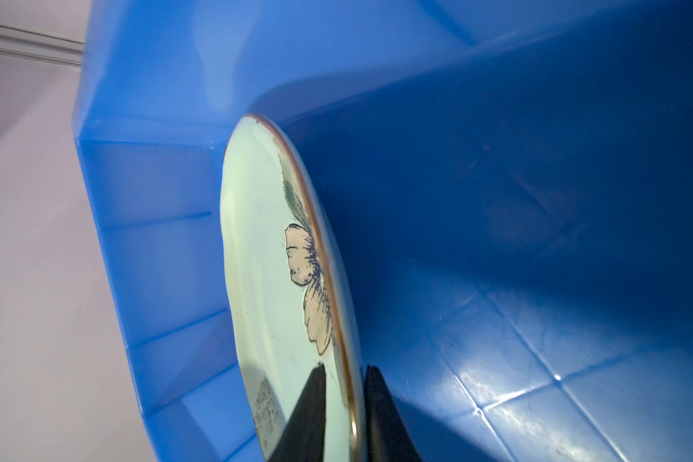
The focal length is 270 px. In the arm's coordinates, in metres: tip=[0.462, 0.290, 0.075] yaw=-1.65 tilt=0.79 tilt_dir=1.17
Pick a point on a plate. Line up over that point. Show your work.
Plate: at (296, 331)
Where the gripper would land: (414, 320)
Error right in the picture ≈ -0.058 m
Error up in the picture ≈ -0.018 m
Picture right, in the arm's axes = (cos(yaw), sin(yaw)) = (cos(-1.65), sin(-1.65)) = (-0.079, -0.997)
Picture up, in the arm's axes = (-sin(yaw), cos(yaw)) = (0.997, -0.079)
Move = error right · picture right + error up · picture up = -0.058 · (-0.079, -0.997) + (-0.018) · (0.997, -0.079) = (-0.013, 0.059) m
Target = tip + move = (0.462, 0.290) + (-0.013, 0.059) = (0.449, 0.349) m
Distance to move = √((-0.013)² + 0.059²) = 0.060 m
Lined up before the move (within 0.02 m)? 0.060 ≥ 0.02, so no
